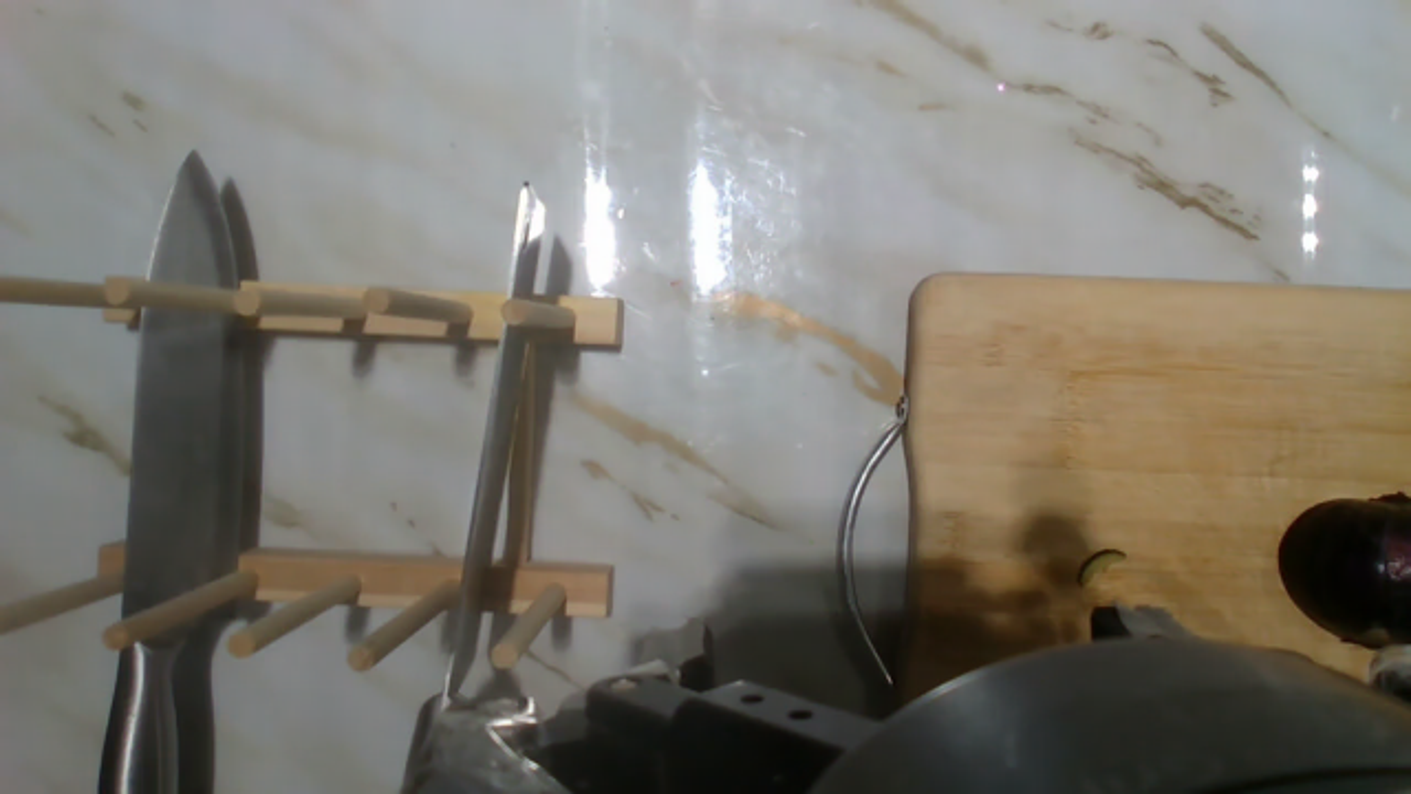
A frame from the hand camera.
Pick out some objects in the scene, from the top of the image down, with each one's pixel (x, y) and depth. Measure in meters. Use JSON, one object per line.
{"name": "wooden cutting board", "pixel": [1074, 444], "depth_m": 0.410}
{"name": "dark purple eggplant", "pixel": [1345, 563], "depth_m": 0.386}
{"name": "wooden rack", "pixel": [311, 583], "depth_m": 0.414}

